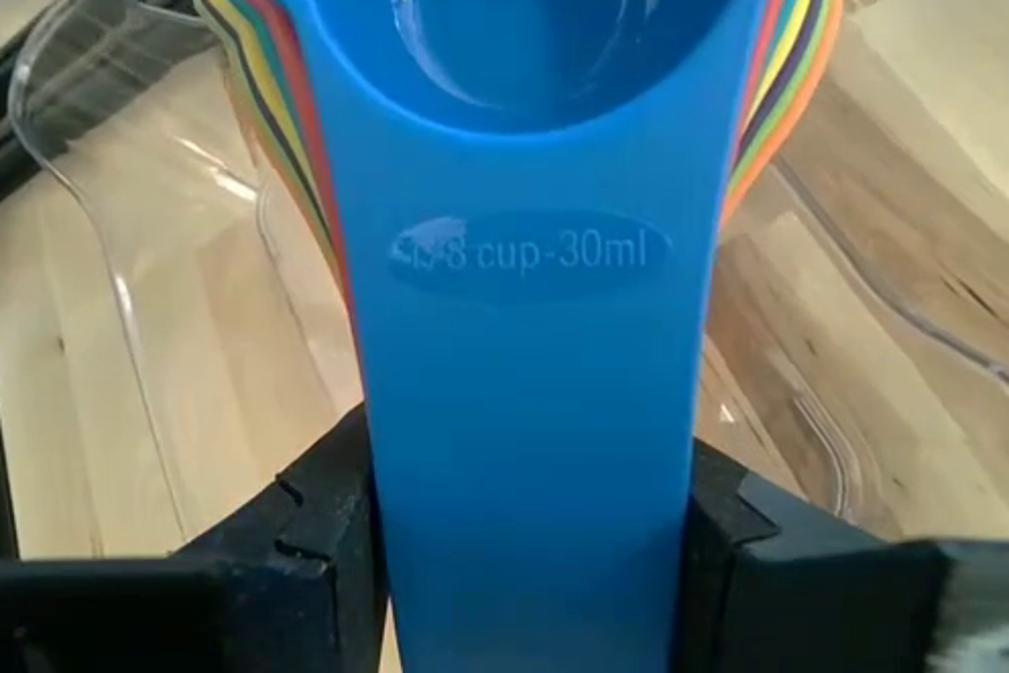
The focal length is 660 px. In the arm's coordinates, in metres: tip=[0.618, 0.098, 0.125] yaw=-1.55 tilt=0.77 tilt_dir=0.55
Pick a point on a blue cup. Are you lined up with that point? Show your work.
Blue cup: at (531, 328)
Going straight down, the gripper lands at: (497, 422)
Gap right in the image ≈ 0.019 m
Gap up in the image ≈ 0.005 m
Image right, in the arm's axes = (cos(yaw), sin(yaw)) = (cos(-1.55), sin(-1.55)) = (0.021, -1.000)
Image up, in the arm's axes = (-sin(yaw), cos(yaw)) = (1.000, 0.021)
Move = gap right × image right + gap up × image up = 0.019 × (0.021, -1.000) + 0.005 × (1.000, 0.021) = (0.005, -0.019) m
Goal = tip + move = (0.618, 0.098) + (0.005, -0.019) = (0.623, 0.079) m
Distance to move = √(0.005² + (-0.019)²) = 0.01965 m
Lined up (within 0.02 m)? 0.01965 < 0.02, so yes
